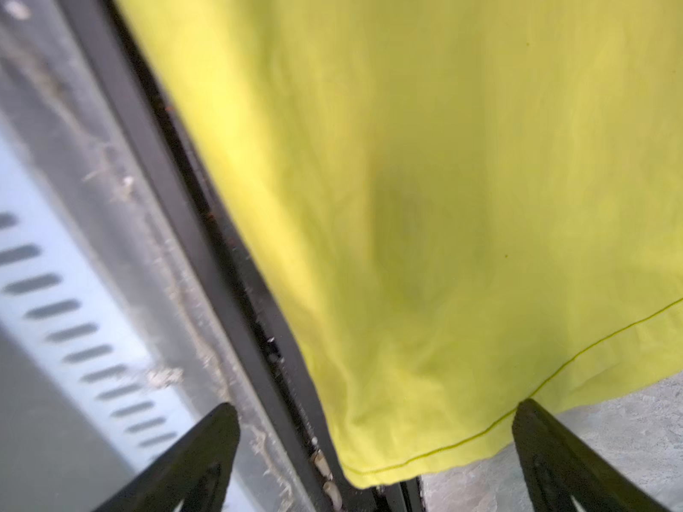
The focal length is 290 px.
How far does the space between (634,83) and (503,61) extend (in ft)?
0.196

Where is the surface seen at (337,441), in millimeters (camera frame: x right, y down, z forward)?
(-1, 86, 145)

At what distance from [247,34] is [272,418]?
0.544 feet

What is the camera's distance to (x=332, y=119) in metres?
0.100

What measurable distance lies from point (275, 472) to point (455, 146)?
202 mm

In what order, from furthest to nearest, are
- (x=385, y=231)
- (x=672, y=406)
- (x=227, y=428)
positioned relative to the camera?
(x=672, y=406) → (x=385, y=231) → (x=227, y=428)

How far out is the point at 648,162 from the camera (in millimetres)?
116

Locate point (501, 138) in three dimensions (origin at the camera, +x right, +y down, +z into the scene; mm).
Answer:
(65, -44, 110)

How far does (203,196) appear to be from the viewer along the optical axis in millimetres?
117

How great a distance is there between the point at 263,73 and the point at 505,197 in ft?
0.343

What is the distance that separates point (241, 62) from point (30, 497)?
0.224 metres

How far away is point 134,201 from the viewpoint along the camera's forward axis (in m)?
0.111

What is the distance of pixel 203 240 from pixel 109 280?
0.038 m

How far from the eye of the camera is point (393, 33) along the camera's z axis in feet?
0.305

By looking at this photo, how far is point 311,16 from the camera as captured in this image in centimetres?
8.7

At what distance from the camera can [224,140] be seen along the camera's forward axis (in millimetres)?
91

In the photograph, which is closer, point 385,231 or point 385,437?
point 385,231

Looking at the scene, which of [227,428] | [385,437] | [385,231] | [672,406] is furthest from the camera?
[672,406]

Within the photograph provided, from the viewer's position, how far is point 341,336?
0.396 ft

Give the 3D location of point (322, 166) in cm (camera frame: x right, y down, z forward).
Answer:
(-0.6, -3.0, 10.3)

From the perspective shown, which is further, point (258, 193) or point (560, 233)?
point (560, 233)

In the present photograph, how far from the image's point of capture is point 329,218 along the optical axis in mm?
108
